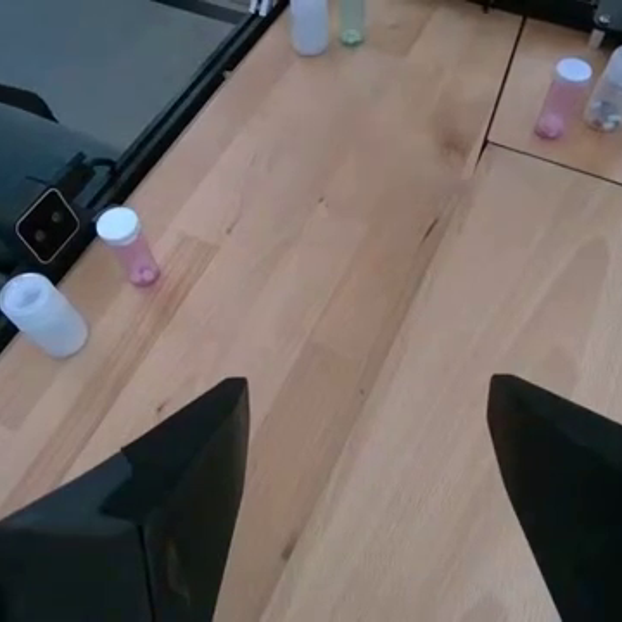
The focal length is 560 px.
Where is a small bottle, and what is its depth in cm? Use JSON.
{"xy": [572, 76], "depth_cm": 41.9}
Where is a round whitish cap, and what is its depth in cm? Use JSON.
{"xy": [118, 222], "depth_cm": 35.9}
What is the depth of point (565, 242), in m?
0.365
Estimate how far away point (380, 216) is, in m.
0.433
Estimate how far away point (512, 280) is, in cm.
35.0
